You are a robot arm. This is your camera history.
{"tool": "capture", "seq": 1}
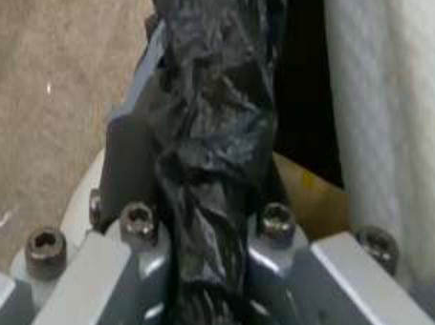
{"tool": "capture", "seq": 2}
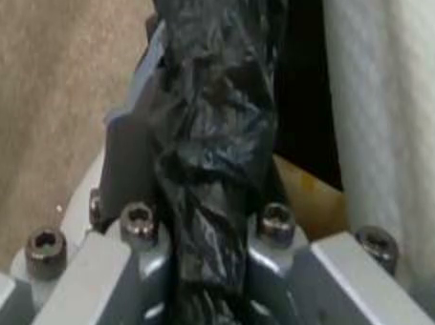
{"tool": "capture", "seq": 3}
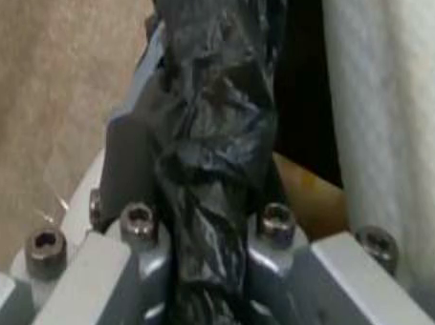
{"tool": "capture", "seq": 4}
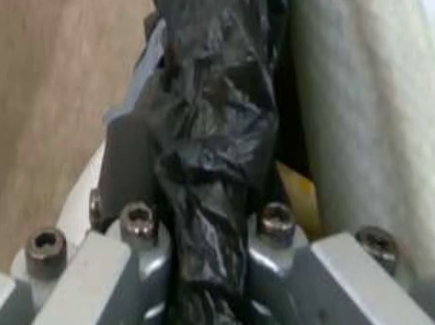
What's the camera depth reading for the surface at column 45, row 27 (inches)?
22.3 inches
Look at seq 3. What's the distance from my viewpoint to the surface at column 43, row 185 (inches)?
18.2 inches
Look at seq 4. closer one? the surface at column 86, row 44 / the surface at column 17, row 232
The surface at column 17, row 232
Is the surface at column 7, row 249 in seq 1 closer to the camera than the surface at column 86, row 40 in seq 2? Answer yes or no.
Yes
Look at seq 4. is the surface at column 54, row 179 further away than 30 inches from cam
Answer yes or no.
No
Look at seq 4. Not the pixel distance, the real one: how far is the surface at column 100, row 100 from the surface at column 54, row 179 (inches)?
3.9 inches
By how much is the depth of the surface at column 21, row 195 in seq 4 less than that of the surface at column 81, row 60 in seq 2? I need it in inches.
3.1 inches
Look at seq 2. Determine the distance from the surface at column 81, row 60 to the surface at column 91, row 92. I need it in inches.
1.5 inches
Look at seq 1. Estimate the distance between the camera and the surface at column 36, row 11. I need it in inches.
21.6 inches
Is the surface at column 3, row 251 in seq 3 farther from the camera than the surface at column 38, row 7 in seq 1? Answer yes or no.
No
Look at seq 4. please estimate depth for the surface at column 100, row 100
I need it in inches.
22.3 inches
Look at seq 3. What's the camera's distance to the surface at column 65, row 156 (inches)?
18.9 inches
